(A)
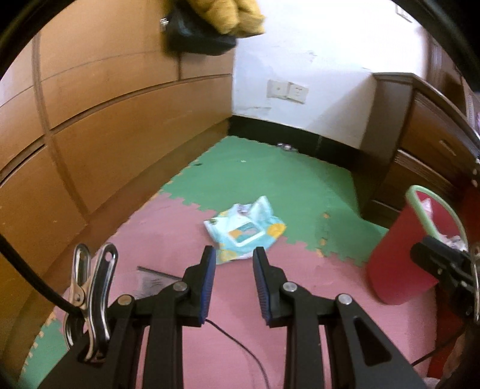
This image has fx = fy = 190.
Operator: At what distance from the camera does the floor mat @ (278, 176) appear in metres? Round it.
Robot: 0.69 meters
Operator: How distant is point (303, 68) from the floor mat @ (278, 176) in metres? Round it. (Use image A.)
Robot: 0.52 meters
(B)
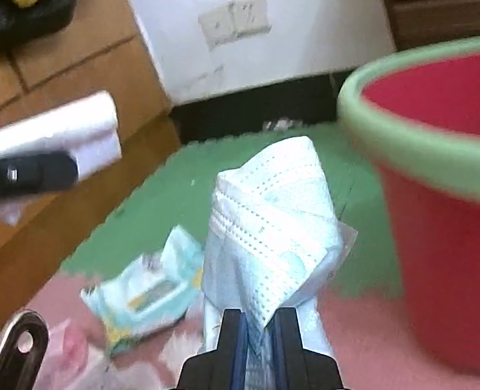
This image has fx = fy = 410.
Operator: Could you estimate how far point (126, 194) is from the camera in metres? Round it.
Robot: 1.00 meters
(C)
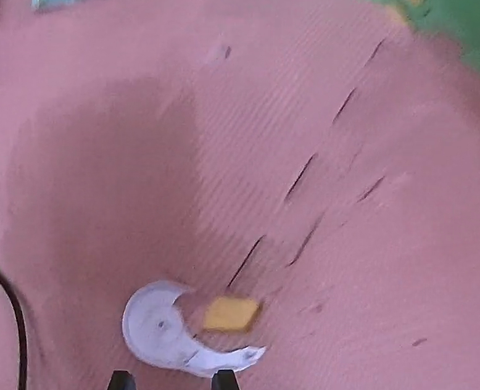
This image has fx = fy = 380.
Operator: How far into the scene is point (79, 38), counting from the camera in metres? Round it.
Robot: 0.23 meters
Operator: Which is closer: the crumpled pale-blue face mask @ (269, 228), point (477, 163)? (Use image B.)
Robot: the crumpled pale-blue face mask @ (269, 228)
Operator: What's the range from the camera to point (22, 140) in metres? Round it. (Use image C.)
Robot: 0.20 meters
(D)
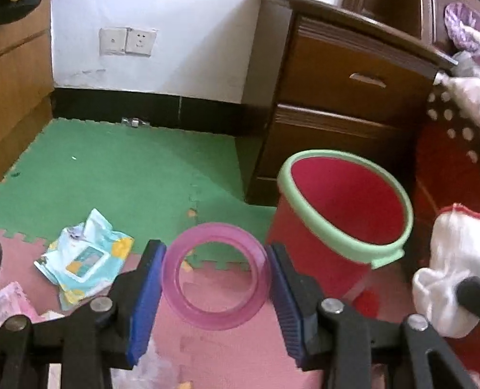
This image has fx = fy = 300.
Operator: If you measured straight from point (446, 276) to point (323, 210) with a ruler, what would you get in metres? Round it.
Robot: 0.50 meters
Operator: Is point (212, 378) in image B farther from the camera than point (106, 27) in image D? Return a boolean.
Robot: false
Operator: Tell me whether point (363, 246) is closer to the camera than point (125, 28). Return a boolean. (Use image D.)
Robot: true
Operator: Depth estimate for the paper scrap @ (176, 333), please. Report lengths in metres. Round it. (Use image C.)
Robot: 0.17 meters
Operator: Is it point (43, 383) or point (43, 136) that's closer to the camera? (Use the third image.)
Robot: point (43, 383)
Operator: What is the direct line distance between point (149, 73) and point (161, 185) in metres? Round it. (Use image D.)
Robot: 0.39 meters
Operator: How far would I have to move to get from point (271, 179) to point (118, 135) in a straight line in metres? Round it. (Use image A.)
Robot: 0.53 meters
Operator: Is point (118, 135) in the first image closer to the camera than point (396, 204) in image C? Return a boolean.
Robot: false
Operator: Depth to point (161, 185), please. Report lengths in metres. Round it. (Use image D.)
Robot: 0.76 meters
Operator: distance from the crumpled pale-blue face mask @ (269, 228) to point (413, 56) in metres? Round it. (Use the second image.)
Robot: 0.30 meters
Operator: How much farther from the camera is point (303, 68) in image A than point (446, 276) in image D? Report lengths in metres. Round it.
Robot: 0.47 meters
